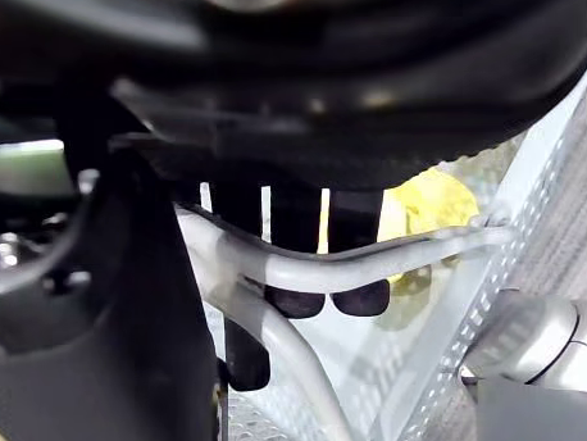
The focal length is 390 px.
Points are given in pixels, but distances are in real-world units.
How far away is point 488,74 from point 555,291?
2.112 feet

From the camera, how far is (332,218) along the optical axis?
10.5 cm

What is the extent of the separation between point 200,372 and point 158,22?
0.054m

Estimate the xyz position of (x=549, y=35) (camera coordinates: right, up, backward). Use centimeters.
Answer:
(3.4, 2.4, -5.2)

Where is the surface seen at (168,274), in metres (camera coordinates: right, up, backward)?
(-0.019, -0.008, -0.059)

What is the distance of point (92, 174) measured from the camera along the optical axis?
0.159 ft

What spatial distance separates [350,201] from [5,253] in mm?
75

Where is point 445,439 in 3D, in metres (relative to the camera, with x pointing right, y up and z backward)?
(0.249, -0.359, -0.607)

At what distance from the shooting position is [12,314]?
0.134ft

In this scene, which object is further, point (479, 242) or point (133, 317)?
point (479, 242)

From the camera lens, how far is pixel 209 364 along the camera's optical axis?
0.072 metres

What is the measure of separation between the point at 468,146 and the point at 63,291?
6.2 cm

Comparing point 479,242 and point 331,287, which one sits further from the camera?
point 479,242

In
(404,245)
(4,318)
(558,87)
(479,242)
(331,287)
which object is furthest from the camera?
(479,242)

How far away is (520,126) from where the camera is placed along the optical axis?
65 mm

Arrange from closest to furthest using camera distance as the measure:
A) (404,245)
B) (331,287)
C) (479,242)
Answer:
1. (331,287)
2. (404,245)
3. (479,242)

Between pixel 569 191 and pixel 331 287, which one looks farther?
pixel 569 191

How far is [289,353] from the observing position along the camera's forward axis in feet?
0.306

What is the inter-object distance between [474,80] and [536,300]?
0.811 ft

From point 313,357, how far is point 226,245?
39mm

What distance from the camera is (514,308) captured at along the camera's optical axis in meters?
0.251

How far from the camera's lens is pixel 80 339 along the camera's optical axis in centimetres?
4.5

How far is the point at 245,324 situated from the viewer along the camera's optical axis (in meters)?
0.088
